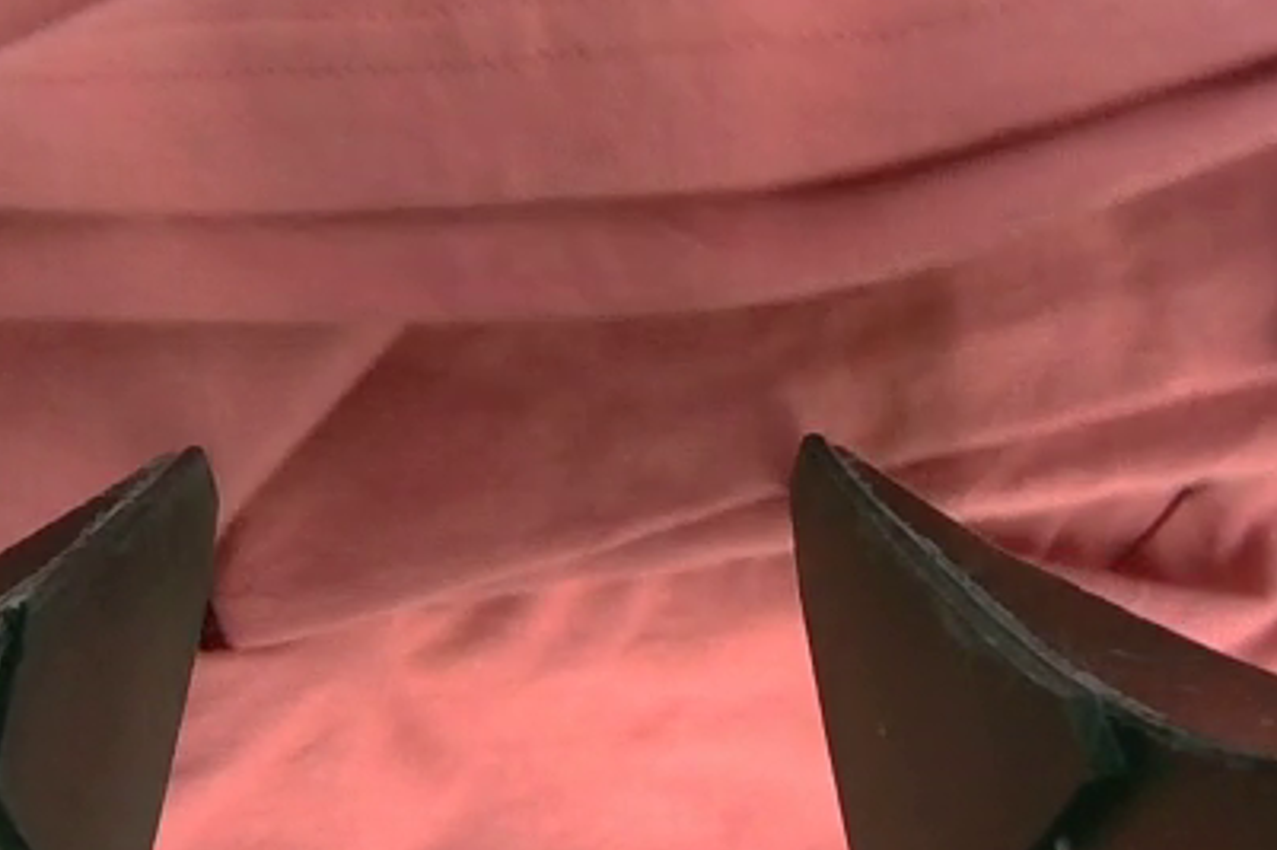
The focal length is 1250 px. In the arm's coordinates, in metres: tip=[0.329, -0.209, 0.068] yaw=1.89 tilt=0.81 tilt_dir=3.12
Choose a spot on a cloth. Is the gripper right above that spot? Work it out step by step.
Cloth: pixel (517, 87)
Going straight down, the gripper lands at: (432, 431)
Offset right in the picture ≈ 0.004 m
Offset up in the picture ≈ 0.046 m
Picture right, in the arm's axes = (cos(yaw), sin(yaw)) = (cos(1.89), sin(1.89)) = (-0.314, 0.949)
Picture up, in the arm's axes = (-sin(yaw), cos(yaw)) = (-0.949, -0.314)
Move = offset right · picture right + offset up · picture up = 0.004 · (-0.314, 0.949) + 0.046 · (-0.949, -0.314) = (-0.045, -0.011) m
New position = tip + move = (0.329, -0.209) + (-0.045, -0.011) = (0.284, -0.220) m
Distance to move = √((-0.045)² + (-0.011)²) = 0.046 m
Lined up (within 0.02 m)? 0.046 ≥ 0.02, so no
